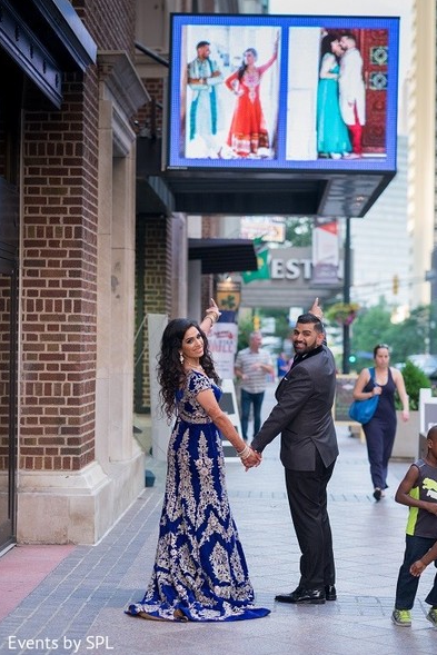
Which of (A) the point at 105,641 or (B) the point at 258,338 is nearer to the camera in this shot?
(A) the point at 105,641

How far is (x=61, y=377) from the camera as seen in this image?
10.8 m

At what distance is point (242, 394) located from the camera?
2192cm

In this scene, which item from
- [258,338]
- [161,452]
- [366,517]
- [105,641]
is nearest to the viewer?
[105,641]

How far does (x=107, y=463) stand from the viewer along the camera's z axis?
1213cm

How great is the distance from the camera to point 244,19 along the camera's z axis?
53.5 feet

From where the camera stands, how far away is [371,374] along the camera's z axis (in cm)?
1470

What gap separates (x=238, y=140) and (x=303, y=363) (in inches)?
332

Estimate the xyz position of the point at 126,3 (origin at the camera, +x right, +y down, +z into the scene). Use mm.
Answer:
(-1010, -3543, 14147)

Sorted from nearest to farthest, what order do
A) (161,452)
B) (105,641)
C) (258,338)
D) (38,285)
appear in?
1. (105,641)
2. (38,285)
3. (161,452)
4. (258,338)

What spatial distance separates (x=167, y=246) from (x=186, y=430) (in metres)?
13.1

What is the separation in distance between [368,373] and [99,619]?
7366mm

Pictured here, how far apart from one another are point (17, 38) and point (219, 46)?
25.2 feet

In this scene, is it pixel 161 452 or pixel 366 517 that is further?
pixel 161 452

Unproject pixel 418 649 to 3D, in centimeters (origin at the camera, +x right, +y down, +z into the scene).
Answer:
(112, 180, 722)

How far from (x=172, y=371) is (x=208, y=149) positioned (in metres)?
8.81

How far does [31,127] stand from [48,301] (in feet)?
4.89

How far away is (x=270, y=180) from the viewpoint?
18.3 m

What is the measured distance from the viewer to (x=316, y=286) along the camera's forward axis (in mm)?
53591

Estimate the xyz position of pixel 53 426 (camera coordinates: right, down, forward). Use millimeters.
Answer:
(-1375, 827, 10798)

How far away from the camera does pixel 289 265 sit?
2154 inches

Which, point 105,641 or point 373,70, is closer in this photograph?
point 105,641

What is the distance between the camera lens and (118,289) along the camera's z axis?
45.3ft
